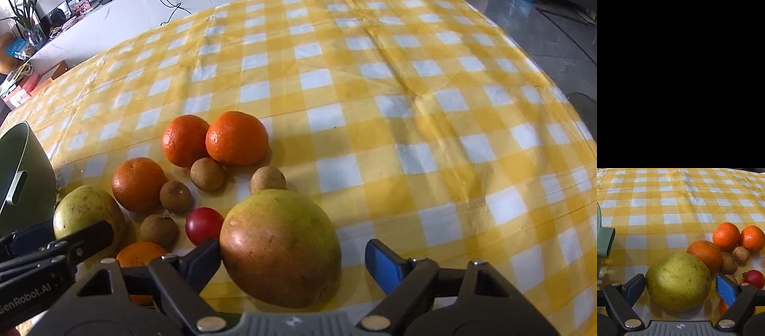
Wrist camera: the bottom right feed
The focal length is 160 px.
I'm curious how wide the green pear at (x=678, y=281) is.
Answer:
62 millimeters
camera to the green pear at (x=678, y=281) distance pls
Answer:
136 millimeters
